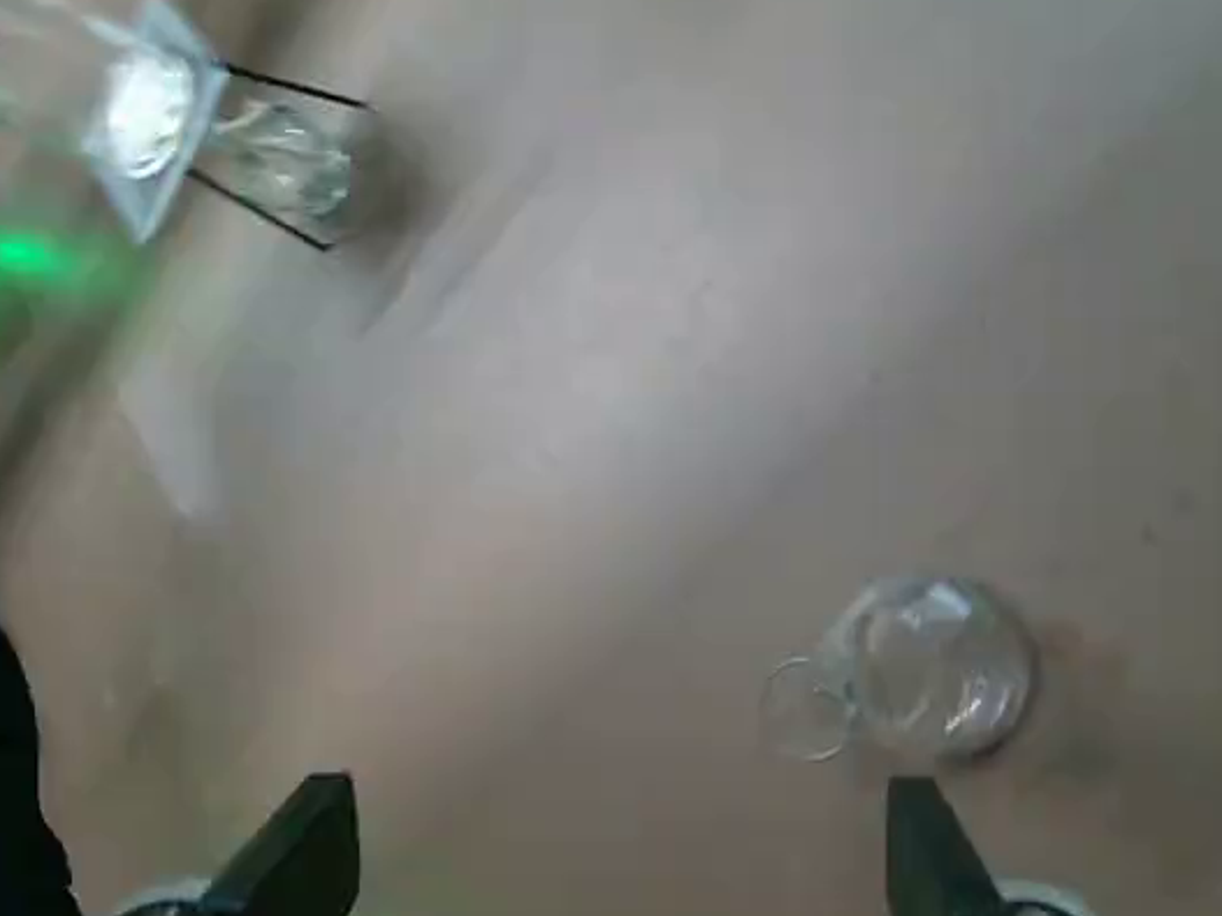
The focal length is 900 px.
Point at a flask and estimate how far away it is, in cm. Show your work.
Pixel: (919, 666)
Edge pixels: (768, 674), (1037, 674)
Apparent size = 1037 - 768 = 269 px
True size ≈ 13.3 cm
Depth = focal length × true size / apparent size = 900 × 13.3 / 269 = 44.5 cm
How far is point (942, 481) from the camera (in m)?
0.433
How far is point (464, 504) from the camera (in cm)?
59.3
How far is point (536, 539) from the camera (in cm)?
55.9
